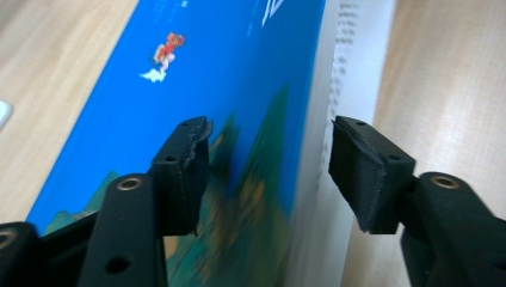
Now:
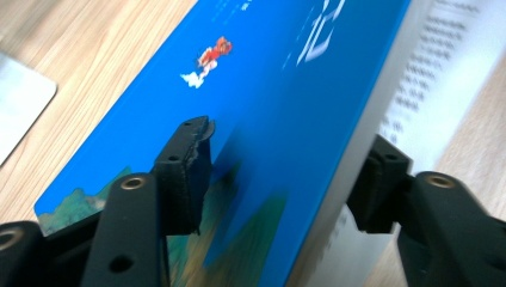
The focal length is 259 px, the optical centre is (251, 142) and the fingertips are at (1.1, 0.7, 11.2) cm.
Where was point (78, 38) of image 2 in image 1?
[32, 57]
